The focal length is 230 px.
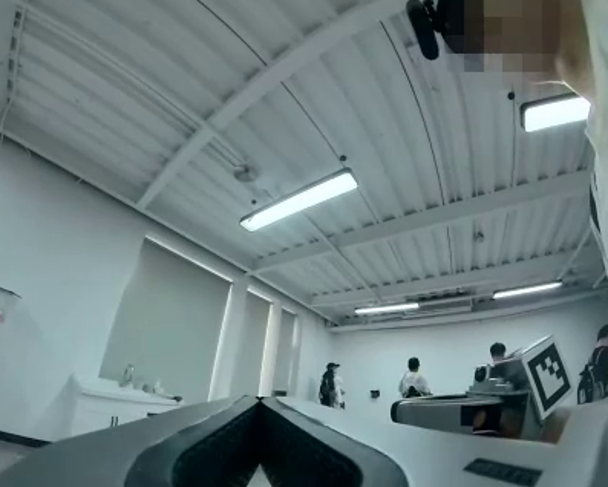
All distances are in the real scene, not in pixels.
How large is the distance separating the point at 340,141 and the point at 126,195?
2.319 m

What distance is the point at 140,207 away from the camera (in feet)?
7.446

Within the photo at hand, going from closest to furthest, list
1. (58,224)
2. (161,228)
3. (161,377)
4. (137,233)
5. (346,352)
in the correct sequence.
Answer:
(58,224) → (161,377) → (137,233) → (161,228) → (346,352)

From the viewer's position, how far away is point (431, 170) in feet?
6.679

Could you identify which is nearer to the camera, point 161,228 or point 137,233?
point 137,233

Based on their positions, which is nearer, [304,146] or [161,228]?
[304,146]

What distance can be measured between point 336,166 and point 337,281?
7.969 feet

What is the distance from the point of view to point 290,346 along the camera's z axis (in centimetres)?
428.8

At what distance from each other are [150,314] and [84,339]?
2.664 feet

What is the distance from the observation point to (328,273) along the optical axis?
12.555ft

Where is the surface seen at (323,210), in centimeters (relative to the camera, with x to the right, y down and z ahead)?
(22.3, -36.6, 260.6)

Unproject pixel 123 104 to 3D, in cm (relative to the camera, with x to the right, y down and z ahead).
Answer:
(-143.5, -124.8, 146.8)

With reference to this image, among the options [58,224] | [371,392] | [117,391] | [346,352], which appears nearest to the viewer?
[117,391]

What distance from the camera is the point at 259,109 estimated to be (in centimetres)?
165.1

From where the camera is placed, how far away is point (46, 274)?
137.2cm

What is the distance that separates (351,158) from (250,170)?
0.878 metres

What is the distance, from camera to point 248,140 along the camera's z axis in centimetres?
187.7

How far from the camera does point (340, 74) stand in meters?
1.431

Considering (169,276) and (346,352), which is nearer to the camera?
(169,276)

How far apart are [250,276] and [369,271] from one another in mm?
1997

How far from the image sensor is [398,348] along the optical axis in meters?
4.581

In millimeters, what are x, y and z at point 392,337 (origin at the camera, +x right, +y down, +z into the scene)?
(2006, 1995, 4747)

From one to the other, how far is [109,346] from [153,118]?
2308 millimetres
